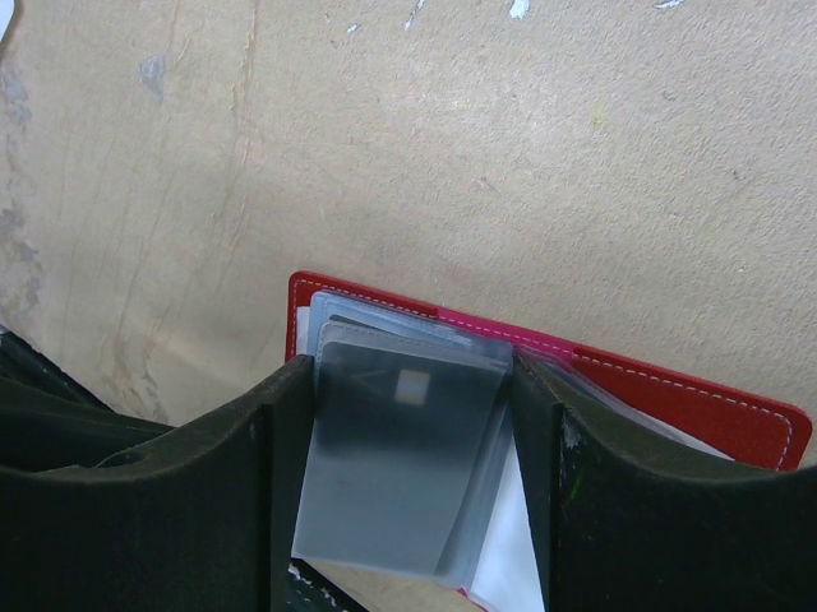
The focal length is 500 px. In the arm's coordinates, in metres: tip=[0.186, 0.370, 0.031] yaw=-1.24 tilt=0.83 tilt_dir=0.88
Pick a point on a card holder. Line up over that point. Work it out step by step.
Card holder: pixel (664, 389)
Spot straight below the gripper: (413, 365)
Offset right in the image ~ 0.067 m
Offset up in the image ~ -0.002 m
Image right, in the arm's axes = (cos(yaw), sin(yaw)) = (cos(-1.24), sin(-1.24)) = (0.325, -0.946)
Image up, in the arm's axes = (-sin(yaw), cos(yaw)) = (0.946, 0.325)
Move = offset right * image right + offset up * image up = 0.067 * (0.325, -0.946) + (-0.002) * (0.946, 0.325) = (0.020, -0.064) m
Target = tip + move = (0.186, 0.370) + (0.020, -0.064) = (0.206, 0.306) m
Length of the move = sqrt(0.020**2 + (-0.064)**2) = 0.067 m
Lined up before moving (within 0.02 m)? 0.067 >= 0.02, so no
